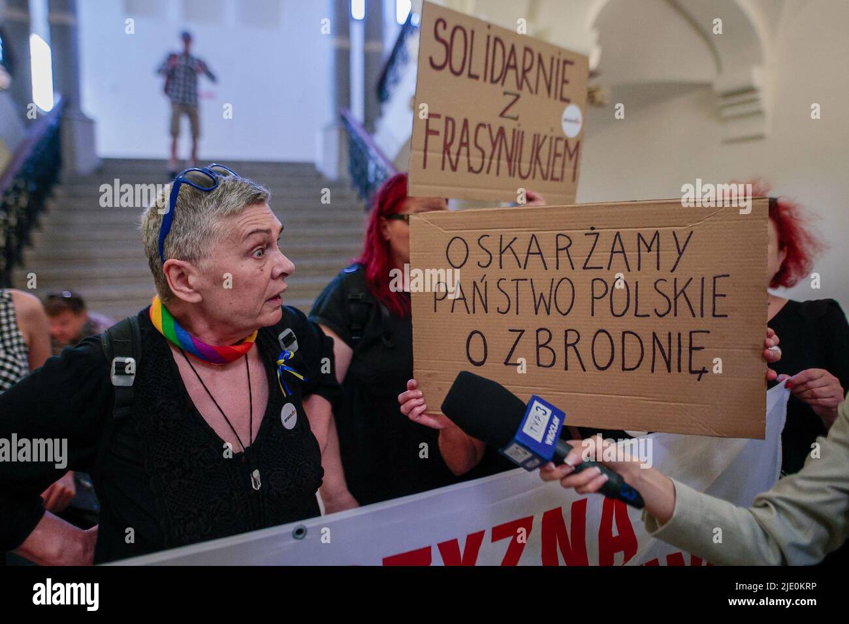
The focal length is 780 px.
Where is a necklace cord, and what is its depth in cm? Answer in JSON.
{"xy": [223, 411], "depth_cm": 92.7}
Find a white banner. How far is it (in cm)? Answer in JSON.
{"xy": [508, 517], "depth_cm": 96.8}
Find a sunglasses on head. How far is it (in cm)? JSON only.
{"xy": [194, 181], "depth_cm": 90.0}
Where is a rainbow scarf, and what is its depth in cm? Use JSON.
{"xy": [191, 341], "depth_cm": 91.3}
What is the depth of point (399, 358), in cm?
128.7
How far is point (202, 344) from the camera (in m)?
0.916
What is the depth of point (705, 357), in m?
0.896
